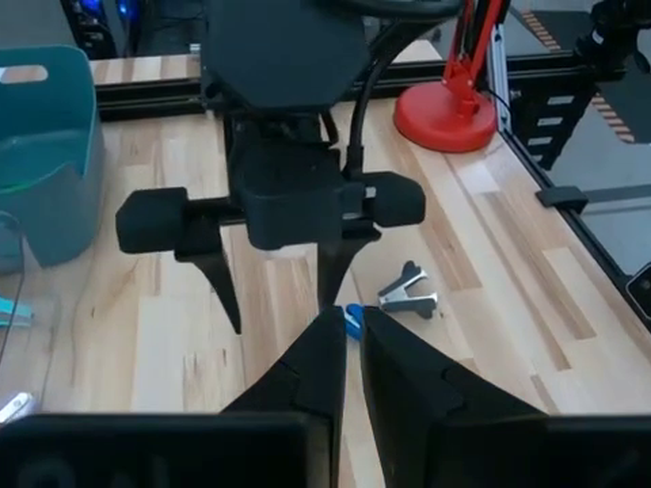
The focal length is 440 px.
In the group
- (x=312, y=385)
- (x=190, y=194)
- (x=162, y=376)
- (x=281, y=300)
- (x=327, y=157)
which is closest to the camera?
(x=312, y=385)

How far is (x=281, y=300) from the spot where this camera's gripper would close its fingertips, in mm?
342

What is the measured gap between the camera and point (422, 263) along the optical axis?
0.485 m

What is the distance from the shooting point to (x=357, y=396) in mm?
383

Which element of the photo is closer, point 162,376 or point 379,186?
point 379,186

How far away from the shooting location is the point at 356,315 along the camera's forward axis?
1.377ft

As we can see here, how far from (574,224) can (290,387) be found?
56.3 cm

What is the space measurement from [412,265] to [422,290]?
0.035 m

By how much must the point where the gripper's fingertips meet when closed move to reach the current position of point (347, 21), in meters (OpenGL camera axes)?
(0.001, 0.106, -0.059)

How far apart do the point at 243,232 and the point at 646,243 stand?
5.890 feet

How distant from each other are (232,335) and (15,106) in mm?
436

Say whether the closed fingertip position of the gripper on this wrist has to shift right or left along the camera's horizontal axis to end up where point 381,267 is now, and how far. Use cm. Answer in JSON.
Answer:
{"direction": "right", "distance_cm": 5.4}

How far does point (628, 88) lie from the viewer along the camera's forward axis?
8.111ft

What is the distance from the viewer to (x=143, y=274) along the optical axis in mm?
458

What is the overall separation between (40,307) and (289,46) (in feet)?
1.313

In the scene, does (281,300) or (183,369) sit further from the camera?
(281,300)

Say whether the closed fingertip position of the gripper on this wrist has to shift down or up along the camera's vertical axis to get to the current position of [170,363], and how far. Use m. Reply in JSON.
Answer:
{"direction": "down", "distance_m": 0.089}

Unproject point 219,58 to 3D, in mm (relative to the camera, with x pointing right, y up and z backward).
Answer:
(-40, 69, -162)

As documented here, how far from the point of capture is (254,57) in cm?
16.4

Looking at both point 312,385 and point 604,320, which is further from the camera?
point 604,320

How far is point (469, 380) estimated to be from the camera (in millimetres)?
69

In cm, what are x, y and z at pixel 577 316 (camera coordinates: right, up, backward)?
(25.4, -7.4, -44.8)

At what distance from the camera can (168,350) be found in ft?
1.323

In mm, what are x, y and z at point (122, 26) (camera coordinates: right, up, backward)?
(-889, 953, -1892)

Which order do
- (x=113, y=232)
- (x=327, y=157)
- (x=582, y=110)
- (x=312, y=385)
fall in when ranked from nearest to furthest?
(x=312, y=385), (x=327, y=157), (x=113, y=232), (x=582, y=110)

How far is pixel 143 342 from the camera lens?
0.407m

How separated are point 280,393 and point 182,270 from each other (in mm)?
426
